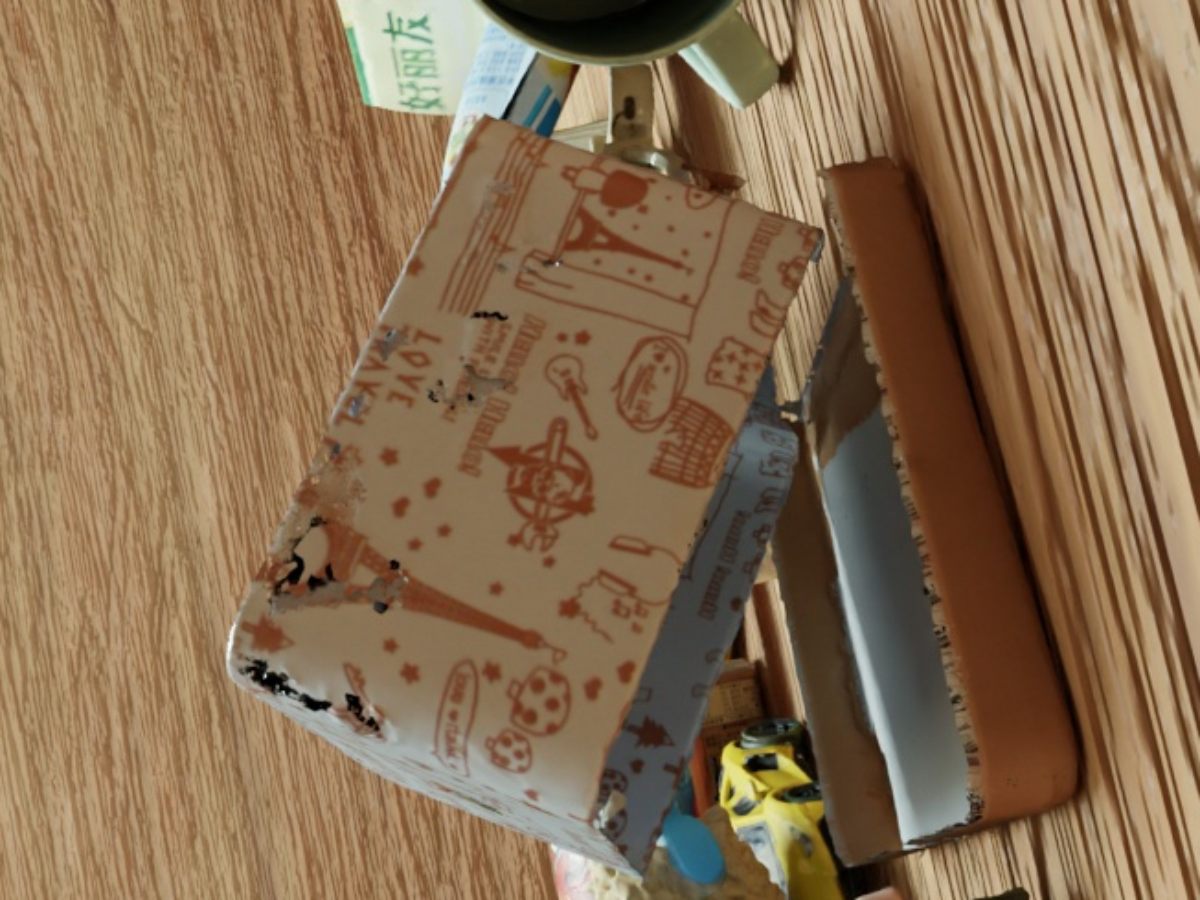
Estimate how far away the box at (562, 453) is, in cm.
39.3
